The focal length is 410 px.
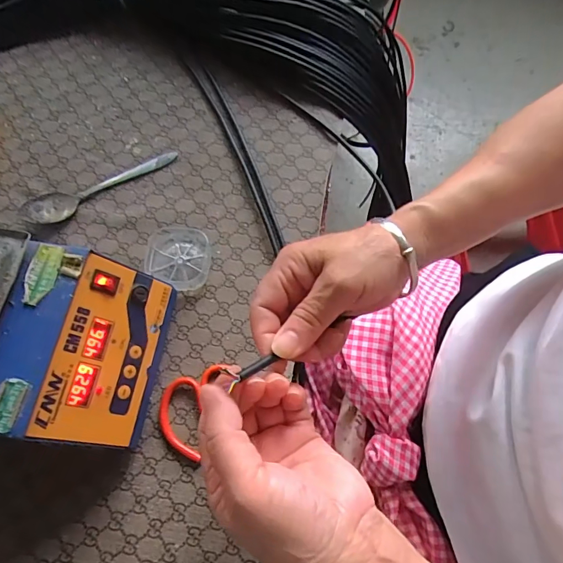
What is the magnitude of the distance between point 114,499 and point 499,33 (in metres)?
1.103

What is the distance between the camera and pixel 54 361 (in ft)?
0.930

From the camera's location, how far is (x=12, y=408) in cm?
26.6

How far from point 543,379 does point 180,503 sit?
272mm

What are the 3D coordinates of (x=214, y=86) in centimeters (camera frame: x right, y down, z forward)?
(-7.1, -20.6, 43.9)

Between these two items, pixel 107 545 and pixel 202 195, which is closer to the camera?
pixel 107 545

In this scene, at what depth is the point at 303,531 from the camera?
0.577ft

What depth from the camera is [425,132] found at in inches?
38.61

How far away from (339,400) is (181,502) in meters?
0.162

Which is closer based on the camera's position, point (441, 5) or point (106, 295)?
point (106, 295)

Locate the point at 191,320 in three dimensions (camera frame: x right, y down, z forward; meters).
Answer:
(-0.081, 0.036, 0.375)

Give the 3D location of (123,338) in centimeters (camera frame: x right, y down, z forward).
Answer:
(-12.2, 4.4, 31.9)

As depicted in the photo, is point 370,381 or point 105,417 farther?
point 370,381

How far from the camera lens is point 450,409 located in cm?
30.6

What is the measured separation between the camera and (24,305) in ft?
0.953

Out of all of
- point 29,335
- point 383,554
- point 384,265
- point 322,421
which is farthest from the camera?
point 322,421

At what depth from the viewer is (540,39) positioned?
2.979ft

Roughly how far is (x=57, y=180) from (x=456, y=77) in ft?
2.965

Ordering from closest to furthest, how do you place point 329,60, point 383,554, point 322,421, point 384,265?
point 383,554
point 384,265
point 322,421
point 329,60

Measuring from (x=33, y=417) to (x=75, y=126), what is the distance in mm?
303

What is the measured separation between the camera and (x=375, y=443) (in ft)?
1.107

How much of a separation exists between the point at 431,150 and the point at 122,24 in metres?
0.755

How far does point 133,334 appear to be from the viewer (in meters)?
0.327
